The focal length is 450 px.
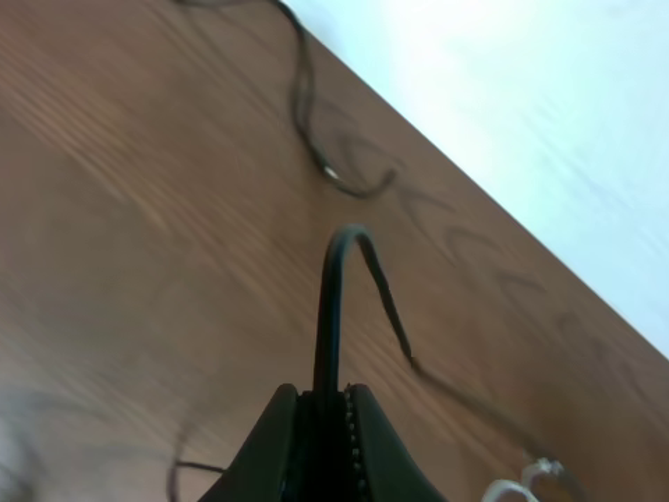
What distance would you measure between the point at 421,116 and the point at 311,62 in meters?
0.17

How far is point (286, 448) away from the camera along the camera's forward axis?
0.07 meters

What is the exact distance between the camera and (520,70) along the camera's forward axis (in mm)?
524

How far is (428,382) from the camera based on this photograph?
597mm

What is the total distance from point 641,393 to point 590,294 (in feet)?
0.62

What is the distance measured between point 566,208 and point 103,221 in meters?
0.61

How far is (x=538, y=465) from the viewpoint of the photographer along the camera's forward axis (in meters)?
0.65

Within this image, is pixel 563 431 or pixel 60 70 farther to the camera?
pixel 563 431

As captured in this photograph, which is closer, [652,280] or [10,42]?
[10,42]

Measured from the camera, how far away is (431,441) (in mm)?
581

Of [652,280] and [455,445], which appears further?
[652,280]

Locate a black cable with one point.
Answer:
[347, 240]

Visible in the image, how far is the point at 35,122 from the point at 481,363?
0.62 metres

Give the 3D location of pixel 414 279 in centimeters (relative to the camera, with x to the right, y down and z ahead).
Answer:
(10.9, 3.9, 62.2)

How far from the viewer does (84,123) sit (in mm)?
481

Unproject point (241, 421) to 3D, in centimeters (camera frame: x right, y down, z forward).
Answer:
(-10.1, 18.5, 48.8)

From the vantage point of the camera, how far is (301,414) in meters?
0.08

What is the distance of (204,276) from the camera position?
0.50 m
